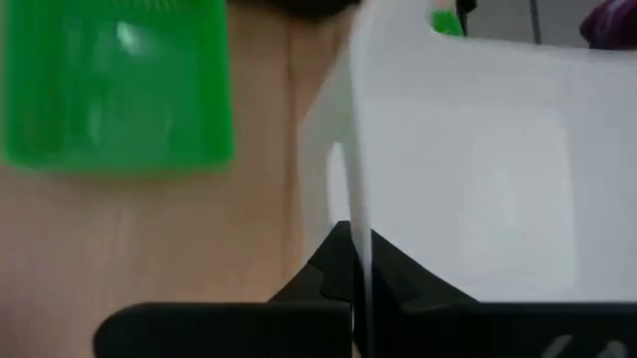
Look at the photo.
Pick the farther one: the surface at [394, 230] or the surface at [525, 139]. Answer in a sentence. Seen from the camera, of the surface at [394, 230] and the surface at [525, 139] the further one is the surface at [525, 139].
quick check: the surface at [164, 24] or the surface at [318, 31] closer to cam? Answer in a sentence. Looking at the surface at [164, 24] and the surface at [318, 31], the camera sits closer to the surface at [164, 24].
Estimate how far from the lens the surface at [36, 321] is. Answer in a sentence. The estimated depth of the surface at [36, 321] from the camera is 20.1cm.
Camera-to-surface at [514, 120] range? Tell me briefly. From the lens, the surface at [514, 120] is about 20.7cm away.
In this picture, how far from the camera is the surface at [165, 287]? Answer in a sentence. Looking through the camera, the surface at [165, 287] is about 23.5cm away.
